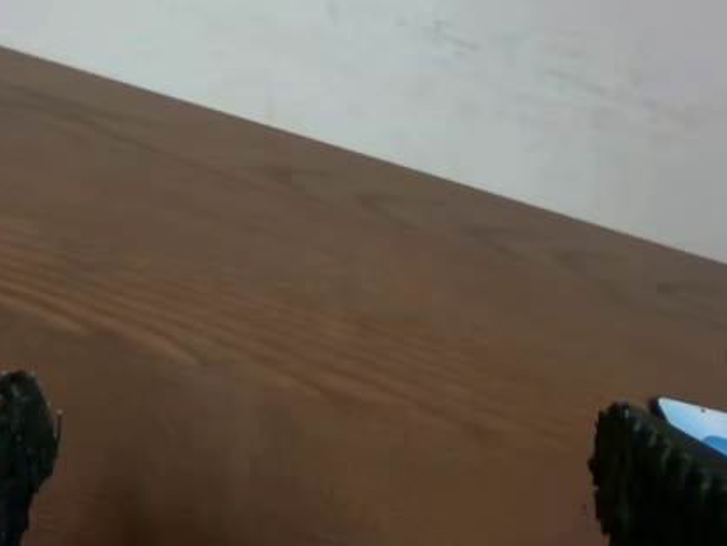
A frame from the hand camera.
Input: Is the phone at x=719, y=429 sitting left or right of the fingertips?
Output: The side of the gripper that the phone at x=719, y=429 is on is the right.
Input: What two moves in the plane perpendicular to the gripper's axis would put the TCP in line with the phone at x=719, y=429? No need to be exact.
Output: Aligning the claw with the phone at x=719, y=429 in the end effector's frame takes 27 cm to the right and 22 cm down.
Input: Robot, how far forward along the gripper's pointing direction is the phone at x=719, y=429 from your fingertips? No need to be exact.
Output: Along the tool axis, the phone at x=719, y=429 sits beyond the tool tip by 21 cm.
